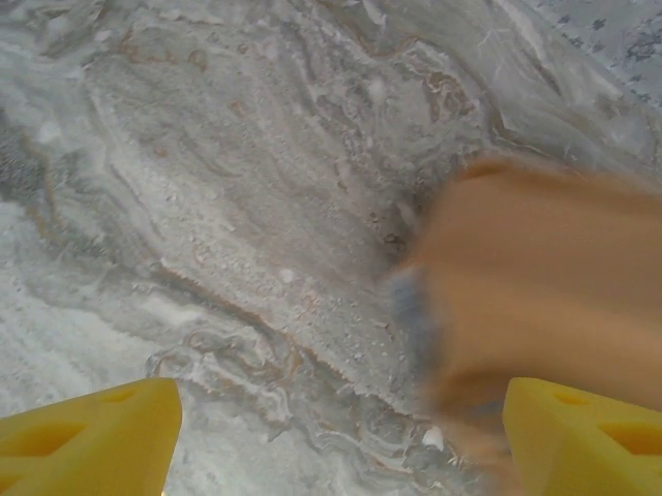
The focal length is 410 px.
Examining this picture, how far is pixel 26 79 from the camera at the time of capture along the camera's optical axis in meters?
0.251

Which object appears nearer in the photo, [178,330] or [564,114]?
[178,330]

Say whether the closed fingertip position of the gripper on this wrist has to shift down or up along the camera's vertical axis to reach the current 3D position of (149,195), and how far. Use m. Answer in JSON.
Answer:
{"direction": "up", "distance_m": 0.070}

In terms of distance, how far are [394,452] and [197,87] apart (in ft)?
1.014

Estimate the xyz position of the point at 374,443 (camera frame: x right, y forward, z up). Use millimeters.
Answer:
(30, 307, -149)

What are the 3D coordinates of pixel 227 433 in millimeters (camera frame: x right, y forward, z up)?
(-74, 272, -125)

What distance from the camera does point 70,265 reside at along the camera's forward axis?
0.820ft

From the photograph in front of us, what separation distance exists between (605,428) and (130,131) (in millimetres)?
292

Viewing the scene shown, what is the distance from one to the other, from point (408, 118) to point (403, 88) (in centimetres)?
2.7

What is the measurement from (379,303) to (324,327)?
48 millimetres

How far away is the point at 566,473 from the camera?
0.069 meters

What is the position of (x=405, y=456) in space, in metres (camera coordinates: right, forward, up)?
(0.055, 0.316, -0.163)

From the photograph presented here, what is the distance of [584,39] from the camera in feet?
1.412

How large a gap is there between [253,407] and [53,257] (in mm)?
160

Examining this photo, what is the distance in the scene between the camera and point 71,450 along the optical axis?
61 mm

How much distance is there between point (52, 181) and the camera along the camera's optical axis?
0.251 meters

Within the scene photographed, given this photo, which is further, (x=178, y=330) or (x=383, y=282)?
(x=383, y=282)

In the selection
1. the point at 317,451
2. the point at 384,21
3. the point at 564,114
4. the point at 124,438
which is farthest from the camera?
the point at 564,114

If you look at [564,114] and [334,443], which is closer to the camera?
[334,443]

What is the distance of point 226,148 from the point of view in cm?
29.0

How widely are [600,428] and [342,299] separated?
0.803 ft

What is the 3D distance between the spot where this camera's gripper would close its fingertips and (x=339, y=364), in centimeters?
21.7

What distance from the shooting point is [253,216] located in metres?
0.292

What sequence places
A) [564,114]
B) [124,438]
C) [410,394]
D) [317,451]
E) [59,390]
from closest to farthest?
[124,438] → [59,390] → [317,451] → [410,394] → [564,114]

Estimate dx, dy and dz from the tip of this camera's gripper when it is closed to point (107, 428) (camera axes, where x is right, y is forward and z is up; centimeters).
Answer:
(-4.0, -2.5, 0.5)

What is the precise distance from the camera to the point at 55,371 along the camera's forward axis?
0.242 metres

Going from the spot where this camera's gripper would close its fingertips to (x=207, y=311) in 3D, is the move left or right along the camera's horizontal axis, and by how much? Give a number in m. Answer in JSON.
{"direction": "left", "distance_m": 0.089}
